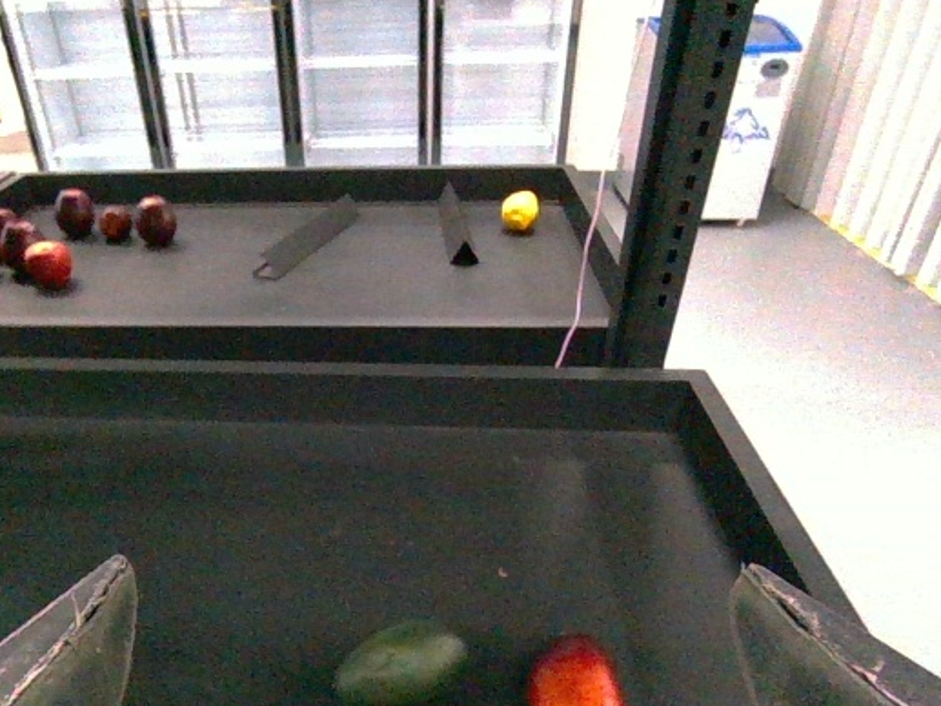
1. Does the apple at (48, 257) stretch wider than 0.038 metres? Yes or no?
Yes
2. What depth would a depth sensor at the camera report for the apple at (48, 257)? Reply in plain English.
I'd estimate 1.185 metres.
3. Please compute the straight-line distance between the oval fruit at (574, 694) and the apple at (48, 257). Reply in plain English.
It's about 1.074 metres.
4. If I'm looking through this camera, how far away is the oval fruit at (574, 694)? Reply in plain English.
It's roughly 0.473 metres from the lens.
